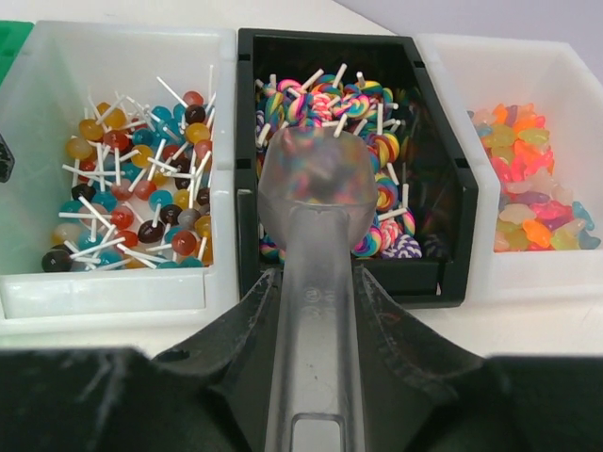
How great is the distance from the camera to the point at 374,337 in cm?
8.5

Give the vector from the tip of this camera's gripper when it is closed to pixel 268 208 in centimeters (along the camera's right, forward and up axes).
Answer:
(-2.0, 2.3, 2.7)

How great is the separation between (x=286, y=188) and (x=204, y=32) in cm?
16.2

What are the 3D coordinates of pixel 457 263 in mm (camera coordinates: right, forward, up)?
(82, 209, -20)

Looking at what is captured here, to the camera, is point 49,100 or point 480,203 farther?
point 49,100

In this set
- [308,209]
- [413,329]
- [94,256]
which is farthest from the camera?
[94,256]

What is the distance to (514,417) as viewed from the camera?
0.030 meters

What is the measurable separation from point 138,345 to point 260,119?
0.148 metres

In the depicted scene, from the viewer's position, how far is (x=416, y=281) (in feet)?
0.710

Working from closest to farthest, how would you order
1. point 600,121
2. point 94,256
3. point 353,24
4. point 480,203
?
point 480,203
point 94,256
point 600,121
point 353,24

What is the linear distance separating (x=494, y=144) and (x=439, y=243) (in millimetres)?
112

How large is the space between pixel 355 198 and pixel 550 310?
0.567 ft

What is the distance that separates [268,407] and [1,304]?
0.160m

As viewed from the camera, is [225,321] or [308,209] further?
[308,209]

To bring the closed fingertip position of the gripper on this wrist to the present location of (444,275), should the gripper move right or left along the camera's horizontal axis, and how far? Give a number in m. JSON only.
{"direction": "right", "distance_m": 0.069}

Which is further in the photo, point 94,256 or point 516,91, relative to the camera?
point 516,91

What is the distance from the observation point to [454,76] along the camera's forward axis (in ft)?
0.992

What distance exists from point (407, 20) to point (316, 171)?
33.3 cm

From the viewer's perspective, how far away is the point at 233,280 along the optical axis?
0.206 metres

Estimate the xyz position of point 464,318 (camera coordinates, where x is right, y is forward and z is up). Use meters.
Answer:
(0.101, 0.246, -0.057)

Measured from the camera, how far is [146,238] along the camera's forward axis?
248mm

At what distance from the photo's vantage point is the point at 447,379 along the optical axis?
0.041m

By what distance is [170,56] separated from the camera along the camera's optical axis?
277 millimetres

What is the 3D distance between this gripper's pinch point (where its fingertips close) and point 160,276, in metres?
0.094

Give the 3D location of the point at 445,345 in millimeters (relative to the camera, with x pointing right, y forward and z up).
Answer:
(29, 80, -24)

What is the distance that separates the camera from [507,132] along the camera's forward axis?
30.0 centimetres

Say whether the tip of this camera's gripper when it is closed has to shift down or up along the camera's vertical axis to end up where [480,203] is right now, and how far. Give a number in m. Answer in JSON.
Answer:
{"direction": "up", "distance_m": 0.031}
